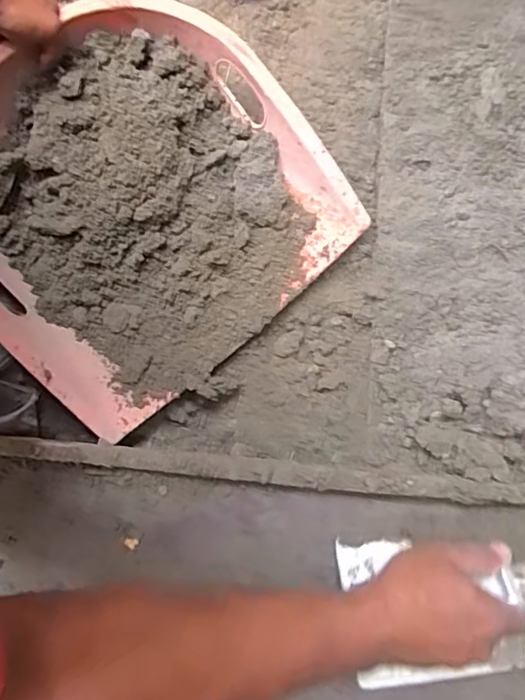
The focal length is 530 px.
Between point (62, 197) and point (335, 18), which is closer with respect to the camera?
point (62, 197)

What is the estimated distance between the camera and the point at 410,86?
60.3 cm

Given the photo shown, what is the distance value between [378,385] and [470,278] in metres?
0.150

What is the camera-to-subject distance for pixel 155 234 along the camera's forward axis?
1.895 feet

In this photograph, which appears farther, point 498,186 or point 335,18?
point 335,18

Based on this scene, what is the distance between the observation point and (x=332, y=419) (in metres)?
0.595

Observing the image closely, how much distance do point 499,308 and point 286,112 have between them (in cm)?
30.8

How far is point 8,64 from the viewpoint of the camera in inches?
21.28

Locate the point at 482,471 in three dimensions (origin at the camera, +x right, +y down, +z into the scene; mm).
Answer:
(201, 109, 523)

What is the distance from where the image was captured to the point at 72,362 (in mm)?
582

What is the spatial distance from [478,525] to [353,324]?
0.228m

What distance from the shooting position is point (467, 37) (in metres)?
0.603

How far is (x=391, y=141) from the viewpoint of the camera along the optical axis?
605mm

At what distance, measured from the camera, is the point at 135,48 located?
1.869ft

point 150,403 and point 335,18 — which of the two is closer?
point 150,403

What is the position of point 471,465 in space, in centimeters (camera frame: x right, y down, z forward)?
(19.3, 10.5, 52.7)

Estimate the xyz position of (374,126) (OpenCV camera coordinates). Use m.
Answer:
(0.136, -0.273, 0.624)

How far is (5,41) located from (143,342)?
36.8cm

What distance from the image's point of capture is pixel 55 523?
0.561 metres

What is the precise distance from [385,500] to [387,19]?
1.846 ft

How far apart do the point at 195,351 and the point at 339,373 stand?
0.163m
